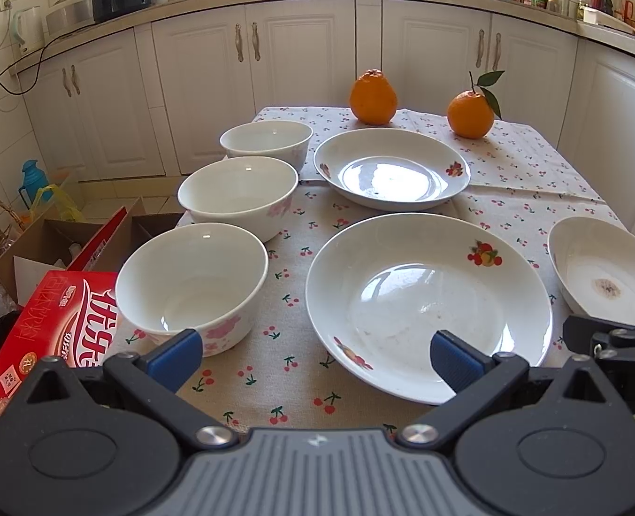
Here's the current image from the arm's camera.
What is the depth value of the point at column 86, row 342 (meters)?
I'd say 0.408 m.
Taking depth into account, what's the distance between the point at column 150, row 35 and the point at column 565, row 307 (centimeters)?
I get 143.3 cm.
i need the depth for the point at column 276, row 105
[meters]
About 1.192 m from the camera.
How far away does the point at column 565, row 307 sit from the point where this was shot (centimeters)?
About 25.1 cm from the camera.
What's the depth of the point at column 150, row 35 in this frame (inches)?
It's roughly 39.6 in from the lens.
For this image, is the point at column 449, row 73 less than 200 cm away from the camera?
Yes.
